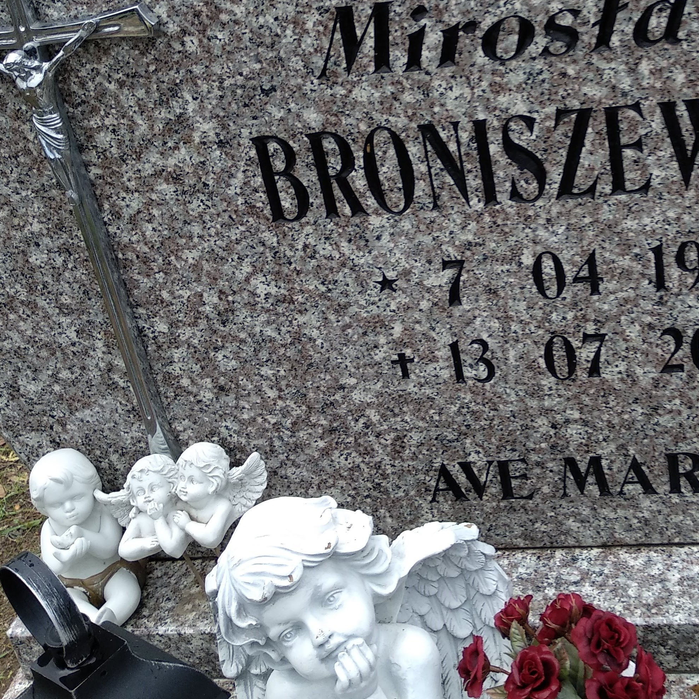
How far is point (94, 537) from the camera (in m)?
0.84
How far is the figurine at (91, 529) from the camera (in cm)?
88.2
